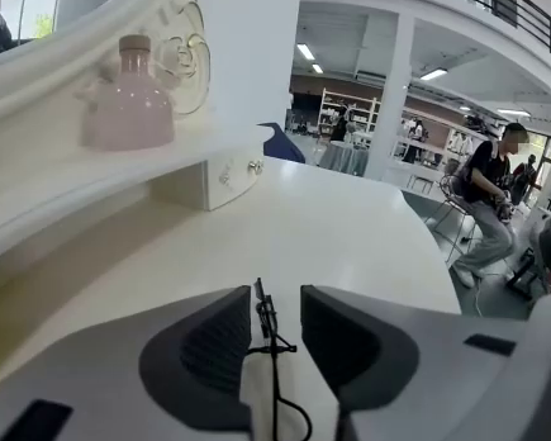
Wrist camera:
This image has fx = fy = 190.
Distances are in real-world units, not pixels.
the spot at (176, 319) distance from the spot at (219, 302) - 2 cm.
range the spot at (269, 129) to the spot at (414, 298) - 32 cm.
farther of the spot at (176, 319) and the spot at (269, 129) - The spot at (269, 129).
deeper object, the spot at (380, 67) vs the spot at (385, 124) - The spot at (380, 67).
